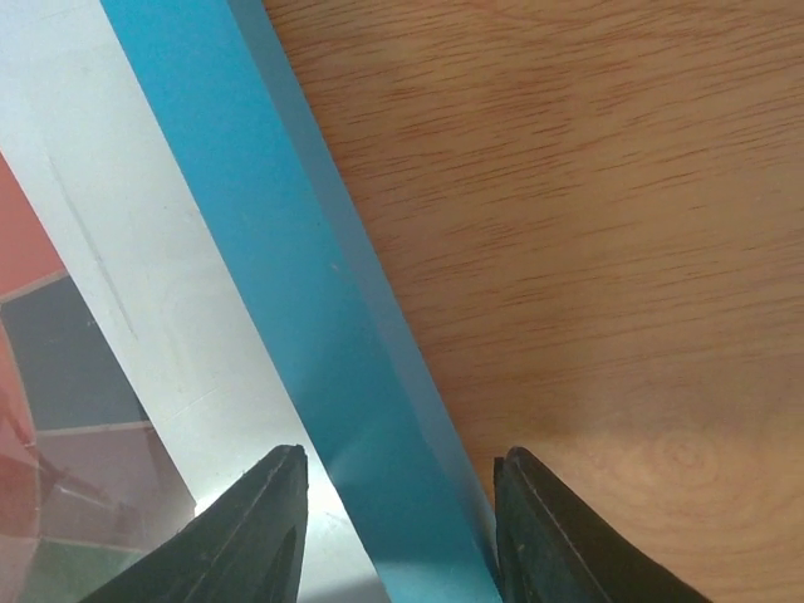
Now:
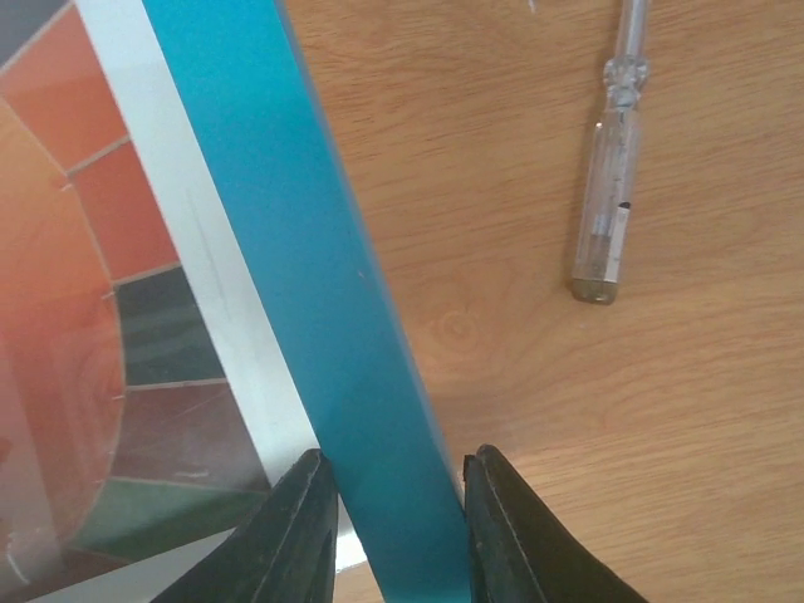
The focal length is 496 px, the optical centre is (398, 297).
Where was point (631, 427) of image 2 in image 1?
out of view
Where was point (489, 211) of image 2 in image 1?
[760, 281]
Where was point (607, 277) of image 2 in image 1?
out of view
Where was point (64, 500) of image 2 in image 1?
out of view
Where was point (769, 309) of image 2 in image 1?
out of view
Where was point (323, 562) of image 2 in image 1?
on the gripper
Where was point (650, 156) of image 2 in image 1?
out of view
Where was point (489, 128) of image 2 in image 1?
[779, 141]
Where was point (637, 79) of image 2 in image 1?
out of view
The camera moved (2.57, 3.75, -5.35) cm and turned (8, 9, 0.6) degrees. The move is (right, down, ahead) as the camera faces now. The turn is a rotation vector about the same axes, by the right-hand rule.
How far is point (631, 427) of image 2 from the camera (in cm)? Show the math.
Match in image 1: out of view, so can't triangulate
Depth ≈ 16.1 cm
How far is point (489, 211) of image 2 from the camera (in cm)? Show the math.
Match in image 1: (760, 281)
Lens distortion: small
Corrected for the turn = (760, 281) rotated by (-8, -9, -0.6) degrees = (653, 346)
Disparity in x = 653 − 489 = 164 px
Pixels from centre = 653 − 398 = 255 px
Depth = (focal length × move right − pixels from centre × move ahead) / disparity = (496 × 2.57 − 255 × (-5.35)) / 164 = (1274.72 − (-1364.25)) / 164 = 2638.97 / 164 = 16.1 cm
